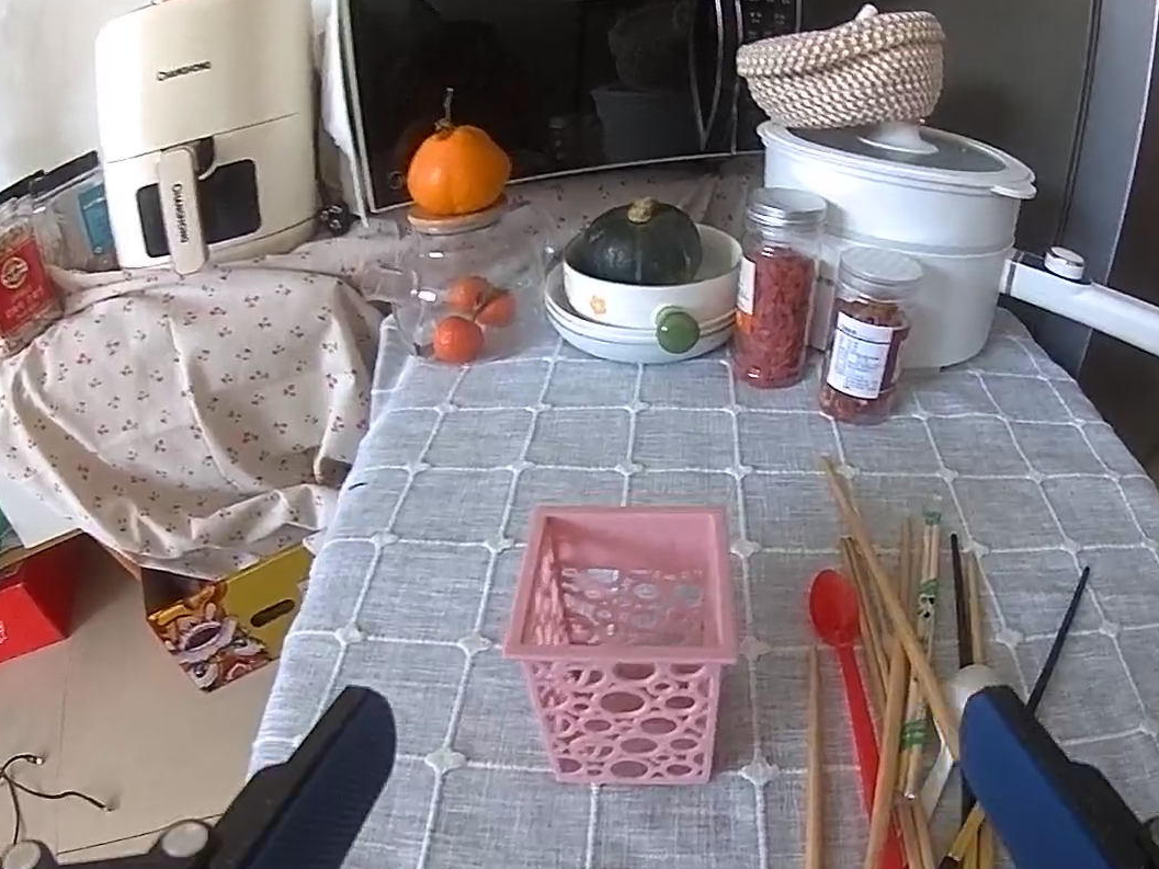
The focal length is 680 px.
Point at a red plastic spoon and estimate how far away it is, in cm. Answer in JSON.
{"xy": [834, 612], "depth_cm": 34.9}
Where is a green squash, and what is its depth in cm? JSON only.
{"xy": [646, 241], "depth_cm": 50.5}
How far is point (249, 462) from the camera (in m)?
0.589
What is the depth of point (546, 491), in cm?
42.6
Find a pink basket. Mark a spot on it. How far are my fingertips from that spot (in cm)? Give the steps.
Where the fingertips would meet: pixel (672, 679), depth ≈ 13.1 cm
Pink basket: pixel (622, 627), depth ≈ 28.8 cm
Ahead = object depth - fingertip depth = 28.8 - 13.1 = 15.7 cm
Right of the fingertips ≈ -2.2 cm
Down from the fingertips ≈ 1.9 cm
Straight-line distance = √(ahead² + right² + down²) = √(15.7² + (-2.2)² + 1.9²) = 16.0 cm
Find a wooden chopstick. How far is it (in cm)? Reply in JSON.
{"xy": [816, 751], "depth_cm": 28.8}
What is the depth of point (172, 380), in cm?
50.3
